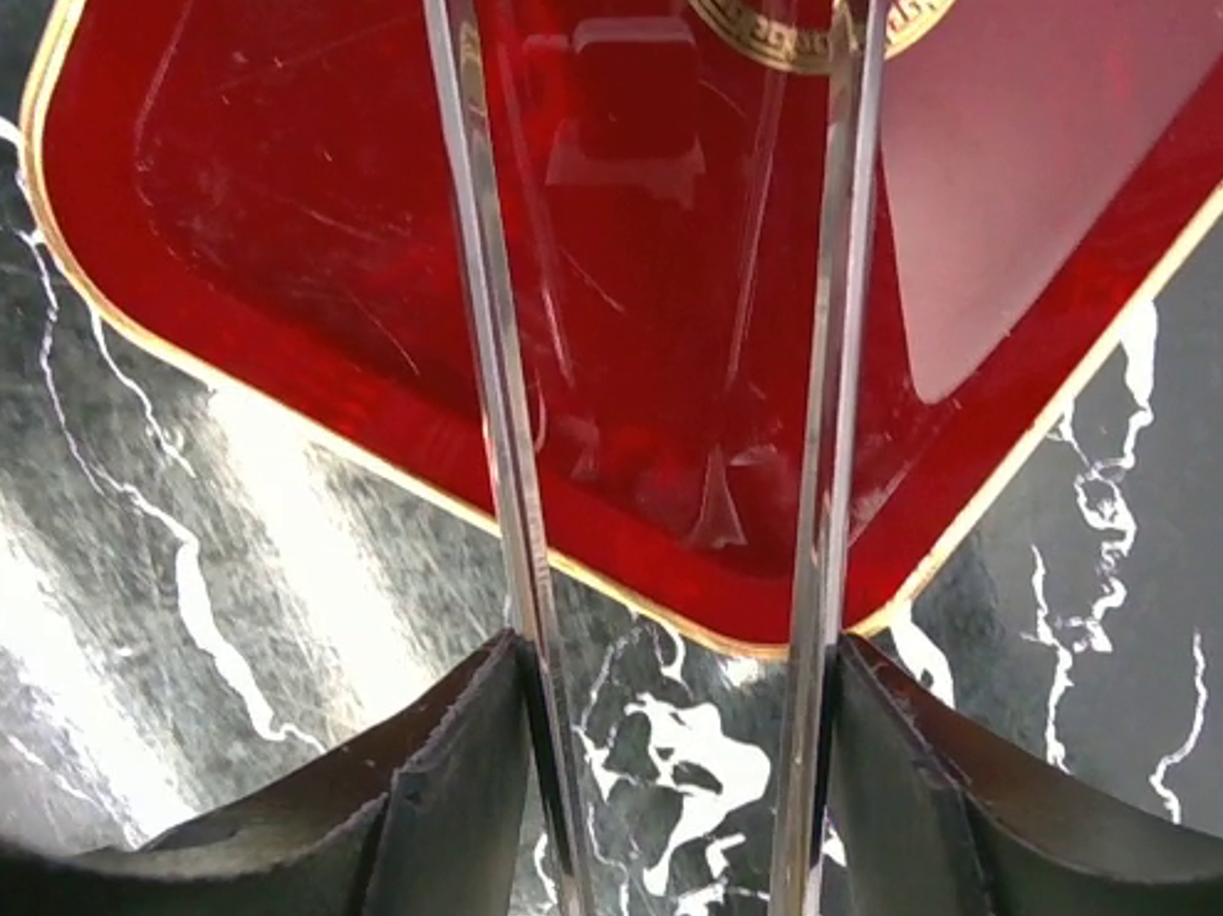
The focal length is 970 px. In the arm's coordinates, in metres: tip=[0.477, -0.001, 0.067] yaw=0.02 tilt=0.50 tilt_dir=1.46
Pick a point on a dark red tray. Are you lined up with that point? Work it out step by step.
Dark red tray: pixel (241, 169)
Where the gripper would land: (662, 534)
Gap right in the image ≈ -0.071 m
Gap up in the image ≈ 0.070 m
Image right, in the arm's axes = (cos(yaw), sin(yaw)) = (cos(0.02), sin(0.02)) = (1.000, 0.020)
Image up, in the arm's axes = (-sin(yaw), cos(yaw)) = (-0.020, 1.000)
Move = gap right · image right + gap up · image up = -0.071 · (1.000, 0.020) + 0.070 · (-0.020, 1.000) = (-0.072, 0.069) m
Goal = tip + move = (0.477, -0.001) + (-0.072, 0.069) = (0.405, 0.068) m
Length of the move = √((-0.072)² + 0.069²) = 0.100 m
Lined up (within 0.02 m)? 0.100 ≥ 0.02, so no
